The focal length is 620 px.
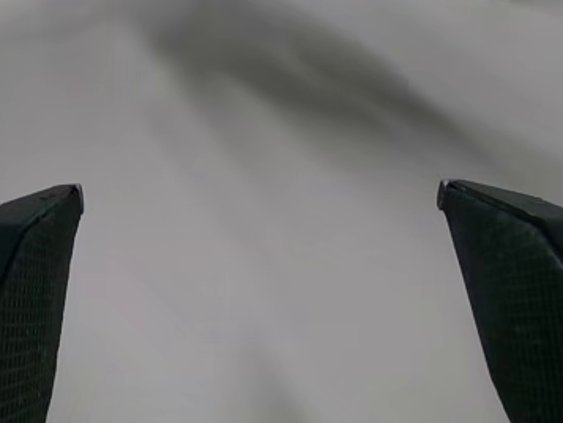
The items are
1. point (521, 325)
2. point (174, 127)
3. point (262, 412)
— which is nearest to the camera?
point (521, 325)

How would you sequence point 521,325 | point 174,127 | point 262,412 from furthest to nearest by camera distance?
point 174,127 → point 262,412 → point 521,325

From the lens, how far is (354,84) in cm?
25.0

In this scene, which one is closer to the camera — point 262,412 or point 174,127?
point 262,412

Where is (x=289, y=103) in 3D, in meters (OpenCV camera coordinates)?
(0.003, -0.044, 0.251)

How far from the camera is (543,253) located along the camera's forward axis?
79mm

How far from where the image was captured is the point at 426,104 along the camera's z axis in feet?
0.786

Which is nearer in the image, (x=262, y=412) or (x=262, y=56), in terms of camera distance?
(x=262, y=412)

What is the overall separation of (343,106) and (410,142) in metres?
0.031

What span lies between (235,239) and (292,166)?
0.036 meters

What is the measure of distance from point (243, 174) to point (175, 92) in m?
0.059

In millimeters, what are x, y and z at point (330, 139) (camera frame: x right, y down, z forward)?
(18, -27, 237)

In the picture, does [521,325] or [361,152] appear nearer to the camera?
[521,325]

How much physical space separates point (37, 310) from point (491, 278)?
0.062 metres

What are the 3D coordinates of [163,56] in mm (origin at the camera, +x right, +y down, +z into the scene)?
(-55, -73, 282)

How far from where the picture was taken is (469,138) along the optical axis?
22.8 centimetres

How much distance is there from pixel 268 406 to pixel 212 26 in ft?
0.581

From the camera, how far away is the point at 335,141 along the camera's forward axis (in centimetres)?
23.7

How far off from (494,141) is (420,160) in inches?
1.04

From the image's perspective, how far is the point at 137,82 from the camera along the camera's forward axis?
10.83 inches

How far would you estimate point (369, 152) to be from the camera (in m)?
0.231

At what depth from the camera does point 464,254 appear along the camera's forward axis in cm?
10.1

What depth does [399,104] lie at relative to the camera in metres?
0.241
